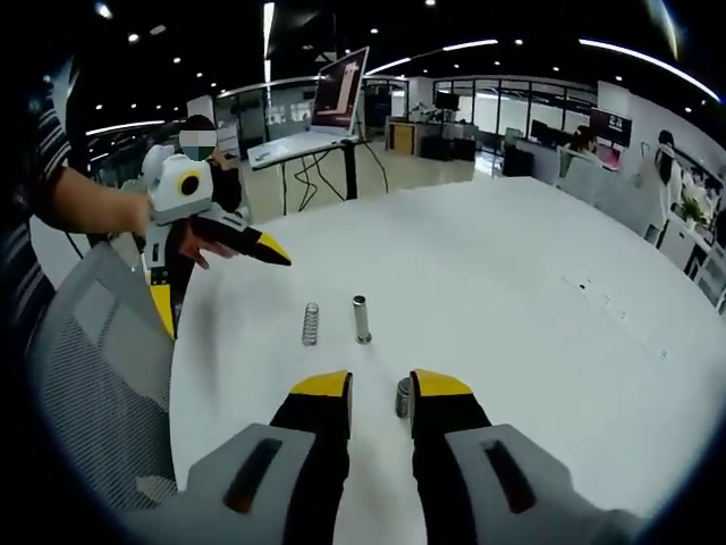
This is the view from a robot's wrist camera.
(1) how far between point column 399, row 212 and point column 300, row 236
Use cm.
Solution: About 21.9 cm.
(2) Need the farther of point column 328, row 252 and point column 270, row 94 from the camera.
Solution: Point column 270, row 94, it's more distant.
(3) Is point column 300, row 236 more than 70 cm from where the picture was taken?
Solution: no
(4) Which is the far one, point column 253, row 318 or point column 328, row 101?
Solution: Point column 328, row 101 lies farther out.
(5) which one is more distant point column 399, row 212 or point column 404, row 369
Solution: I'd go with point column 399, row 212.
